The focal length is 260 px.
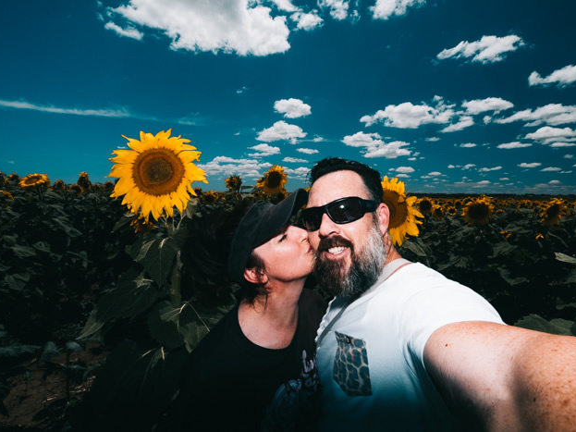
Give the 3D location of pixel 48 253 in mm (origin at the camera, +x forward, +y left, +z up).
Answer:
(6456, 5755, -915)

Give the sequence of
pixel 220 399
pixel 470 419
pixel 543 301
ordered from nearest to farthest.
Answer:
pixel 470 419, pixel 220 399, pixel 543 301

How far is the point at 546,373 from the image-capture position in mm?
610

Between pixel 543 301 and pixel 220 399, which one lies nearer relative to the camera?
pixel 220 399

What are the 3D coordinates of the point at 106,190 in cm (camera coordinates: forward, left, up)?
(1341, 911, 130)

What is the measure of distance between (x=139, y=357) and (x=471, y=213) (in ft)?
27.8

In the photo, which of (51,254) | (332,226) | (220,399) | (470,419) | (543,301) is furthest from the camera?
(51,254)

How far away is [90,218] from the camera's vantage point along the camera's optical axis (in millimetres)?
9824

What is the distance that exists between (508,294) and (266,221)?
261 inches

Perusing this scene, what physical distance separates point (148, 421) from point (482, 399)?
2329 millimetres

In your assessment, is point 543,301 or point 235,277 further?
point 543,301

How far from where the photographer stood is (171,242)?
224cm

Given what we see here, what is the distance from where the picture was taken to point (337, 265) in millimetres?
1949

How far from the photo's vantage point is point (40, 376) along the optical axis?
14.6 ft

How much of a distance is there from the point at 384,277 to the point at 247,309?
114cm

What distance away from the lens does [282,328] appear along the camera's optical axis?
2.16 meters

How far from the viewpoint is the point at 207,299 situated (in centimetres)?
245

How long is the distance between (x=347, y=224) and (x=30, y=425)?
191 inches

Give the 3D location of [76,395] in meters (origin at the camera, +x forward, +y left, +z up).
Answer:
(4.00, 3.16, -2.68)

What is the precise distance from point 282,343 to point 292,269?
59cm

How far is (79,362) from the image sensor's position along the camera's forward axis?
3457 mm

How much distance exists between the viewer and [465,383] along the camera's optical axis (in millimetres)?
820

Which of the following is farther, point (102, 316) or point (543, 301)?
point (543, 301)
